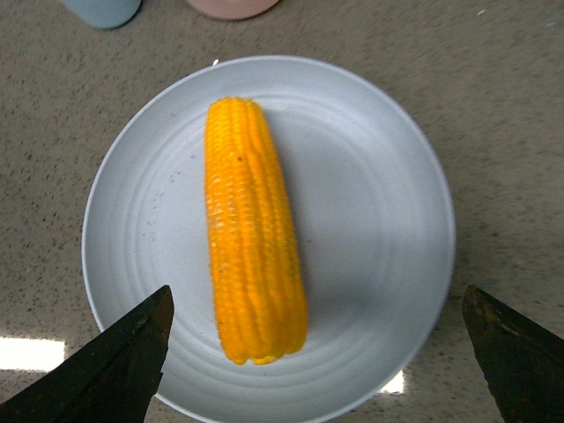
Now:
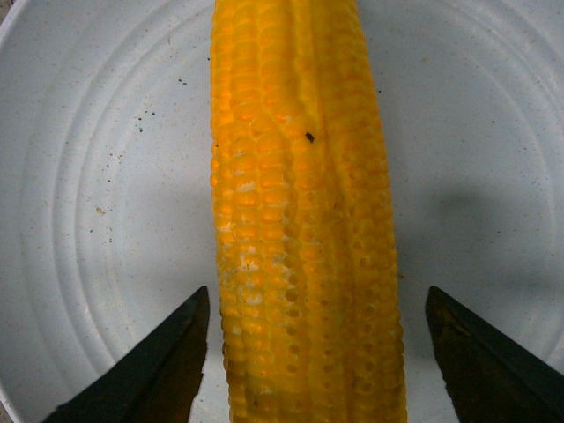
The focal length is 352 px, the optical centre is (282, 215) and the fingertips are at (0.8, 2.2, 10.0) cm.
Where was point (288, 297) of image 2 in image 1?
[232, 219]
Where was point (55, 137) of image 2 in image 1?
[131, 186]
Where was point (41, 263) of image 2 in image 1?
[117, 250]
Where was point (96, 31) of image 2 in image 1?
[155, 136]
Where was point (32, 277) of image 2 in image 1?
[112, 258]
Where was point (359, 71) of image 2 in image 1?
[260, 134]
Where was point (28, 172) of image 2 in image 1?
[116, 203]
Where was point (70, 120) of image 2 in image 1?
[138, 178]
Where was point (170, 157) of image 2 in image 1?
[186, 192]
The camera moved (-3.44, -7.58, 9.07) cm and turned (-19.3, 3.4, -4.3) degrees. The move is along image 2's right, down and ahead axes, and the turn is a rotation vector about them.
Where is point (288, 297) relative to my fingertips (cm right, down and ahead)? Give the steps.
Same point in image 1: (232, 219)
Lens distortion: small
Corrected for the turn = (232, 219) rotated by (19.3, -3.4, 4.3) degrees = (211, 91)
Disparity in y = 91 - 297 = -206 px
Pixels from centre = 91 - 215 = -124 px
Depth = (focal length * move down - pixels from centre * move ahead) / disparity = (352 * (-7.58) - (-124) * 9.07) / (-206) = (-2668.16 - (-1124.68)) / (-206) = -1543.48 / (-206) = 7.5 cm
Right of the camera = (x - centre x) * depth / focal length = (288 - 282) * 7.5 / 352 = 0.1 cm
Down from the camera = (y - centre y) * depth / focal length = (297 - 215) * 7.5 / 352 = 1.7 cm
Offset = (right, down, depth) - fingertips = (0.1, 1.7, 7.5) - (0.8, 2.2, 10.0) = (-0.7, -0.5, -2.5) cm
Is that point where the fingertips would close? maybe
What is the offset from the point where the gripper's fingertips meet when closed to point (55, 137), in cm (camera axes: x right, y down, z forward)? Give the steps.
Same point in image 1: (131, 186)
Lens distortion: small
Corrected for the turn = (131, 186) rotated by (19.3, -3.4, 4.3) degrees = (97, 41)
Disparity in y = 41 - 137 = -96 px
Pixels from centre = 41 - 215 = -174 px
Depth = (focal length * move down - pixels from centre * move ahead) / disparity = (352 * (-7.58) - (-174) * 9.07) / (-96) = (-2668.16 - (-1578.18)) / (-96) = -1089.98 / (-96) = 11.4 cm
Right of the camera = (x - centre x) * depth / focal length = (55 - 282) * 11.4 / 352 = -7.4 cm
Down from the camera = (y - centre y) * depth / focal length = (137 - 215) * 11.4 / 352 = -2.5 cm
Offset = (right, down, depth) - fingertips = (-7.4, -2.5, 11.4) - (0.8, 2.2, 10.0) = (-8.2, -4.7, 1.4) cm
Is that point where the fingertips would close? no
